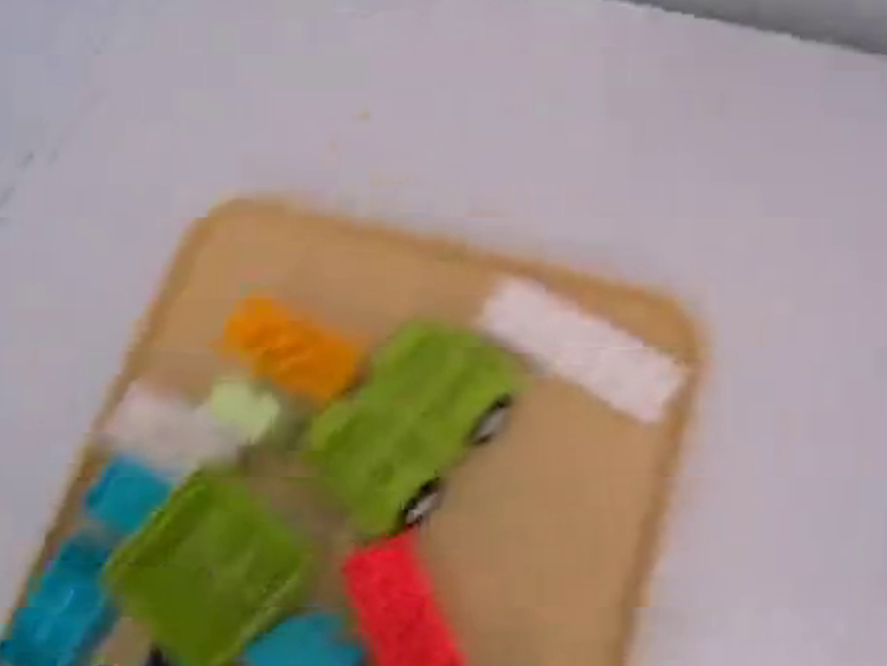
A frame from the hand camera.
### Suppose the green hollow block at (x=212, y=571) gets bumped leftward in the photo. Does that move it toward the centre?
no

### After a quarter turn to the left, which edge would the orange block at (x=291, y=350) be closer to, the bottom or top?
bottom

